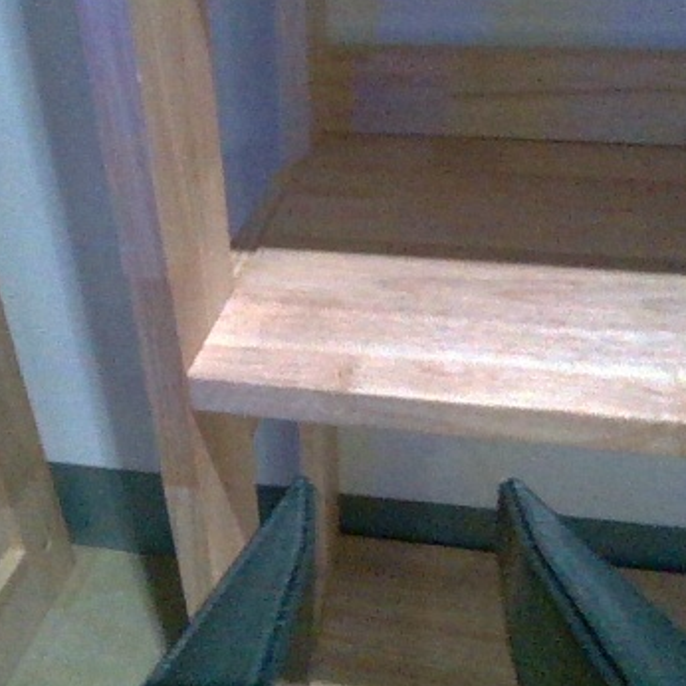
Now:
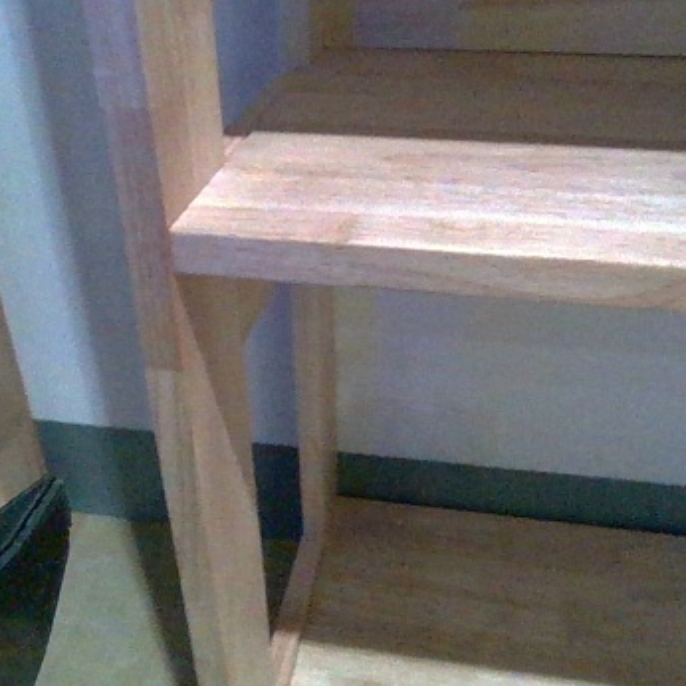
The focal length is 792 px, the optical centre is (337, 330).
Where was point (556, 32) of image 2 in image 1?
[542, 122]
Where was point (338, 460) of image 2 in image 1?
[340, 503]
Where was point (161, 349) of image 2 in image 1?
[179, 471]
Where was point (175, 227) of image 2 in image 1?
[191, 371]
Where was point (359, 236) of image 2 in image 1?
[357, 384]
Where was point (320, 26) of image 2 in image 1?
[319, 116]
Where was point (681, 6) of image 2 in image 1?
[660, 100]
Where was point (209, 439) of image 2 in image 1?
[221, 537]
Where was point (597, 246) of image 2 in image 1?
[569, 395]
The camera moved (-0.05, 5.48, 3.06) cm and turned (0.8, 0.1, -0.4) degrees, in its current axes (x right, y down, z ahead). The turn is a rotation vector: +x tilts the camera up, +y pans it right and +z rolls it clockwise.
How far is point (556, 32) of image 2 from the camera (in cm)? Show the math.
In image 1: (542, 122)
Lens distortion: small
Without the rotation = (542, 122) rotated by (-0.8, -0.1, 0.4) degrees = (541, 135)
Disparity in y = 135 - 32 = 103 px
Pixels from centre = 135 - 330 = -195 px
Depth = (focal length * move down - pixels from centre * move ahead) / disparity = (792 * 5.48 - (-195) * 3.06) / 103 = (4340.16 - (-596.7)) / 103 = 4936.86 / 103 = 47.9 cm
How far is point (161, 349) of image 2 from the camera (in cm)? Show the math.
In image 1: (179, 471)
Lens distortion: small
Without the rotation = (179, 471) rotated by (-0.8, -0.1, 0.4) degrees = (176, 481)
Disparity in y = 481 - 349 = 132 px
Pixels from centre = 481 - 330 = 151 px
Depth = (focal length * move down - pixels from centre * move ahead) / disparity = (792 * 5.48 - 151 * 3.06) / 132 = (4340.16 - 462.06) / 132 = 3878.1 / 132 = 29.4 cm
